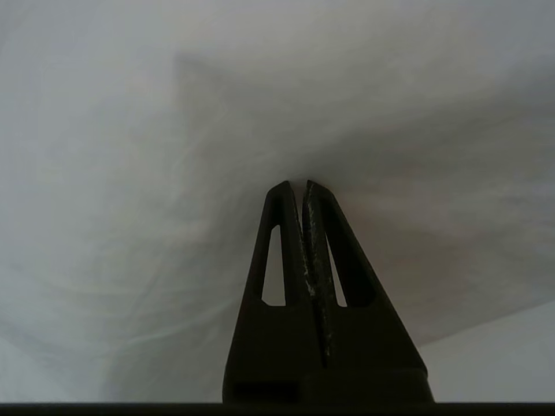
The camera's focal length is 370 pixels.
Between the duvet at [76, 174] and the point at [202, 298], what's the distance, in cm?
Around 6.4 centimeters.
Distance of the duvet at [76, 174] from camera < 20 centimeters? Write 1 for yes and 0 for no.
1
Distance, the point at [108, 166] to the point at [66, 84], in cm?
Around 3.4 centimeters.
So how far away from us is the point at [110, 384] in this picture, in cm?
Around 15.2 centimeters.
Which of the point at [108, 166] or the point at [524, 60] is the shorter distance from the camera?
The point at [524, 60].
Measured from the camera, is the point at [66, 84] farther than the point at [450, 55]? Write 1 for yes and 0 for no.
1
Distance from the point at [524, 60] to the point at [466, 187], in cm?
Around 3.8 centimeters.
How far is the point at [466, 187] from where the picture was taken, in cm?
Around 11.8 centimeters.
